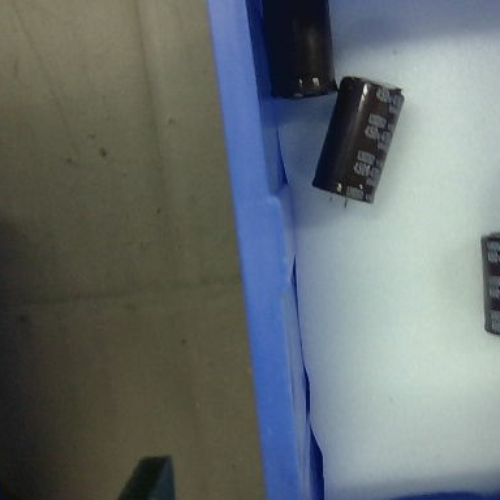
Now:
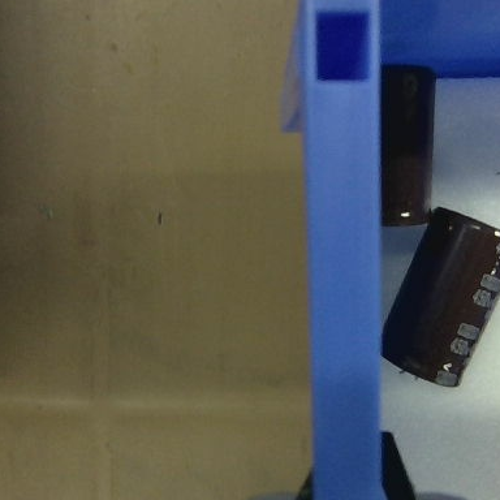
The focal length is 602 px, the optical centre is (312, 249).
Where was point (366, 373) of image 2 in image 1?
moved
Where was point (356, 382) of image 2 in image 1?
moved
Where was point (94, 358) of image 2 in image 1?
out of view
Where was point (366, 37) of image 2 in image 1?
moved
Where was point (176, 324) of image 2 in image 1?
out of view
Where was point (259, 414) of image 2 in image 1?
out of view
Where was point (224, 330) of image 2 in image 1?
out of view
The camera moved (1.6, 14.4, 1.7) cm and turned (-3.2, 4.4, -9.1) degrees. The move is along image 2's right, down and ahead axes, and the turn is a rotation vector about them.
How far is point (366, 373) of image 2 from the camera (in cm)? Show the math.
Same point in image 1: it moved, so can't triangulate
Depth: about 9.4 cm
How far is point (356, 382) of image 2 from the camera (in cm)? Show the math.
Same point in image 1: it moved, so can't triangulate
Depth: about 9.4 cm
